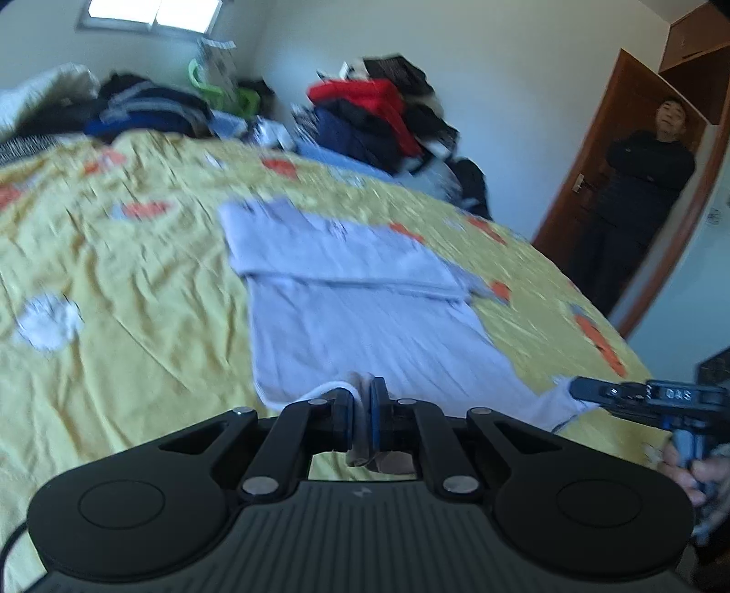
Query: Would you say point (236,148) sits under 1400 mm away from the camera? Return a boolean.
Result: true
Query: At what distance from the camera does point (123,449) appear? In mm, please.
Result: 159 mm
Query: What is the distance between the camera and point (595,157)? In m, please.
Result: 1.808 m
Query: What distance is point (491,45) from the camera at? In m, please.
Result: 1.738 m
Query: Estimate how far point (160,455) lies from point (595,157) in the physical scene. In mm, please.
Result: 2644 mm
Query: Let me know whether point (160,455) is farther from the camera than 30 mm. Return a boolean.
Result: true
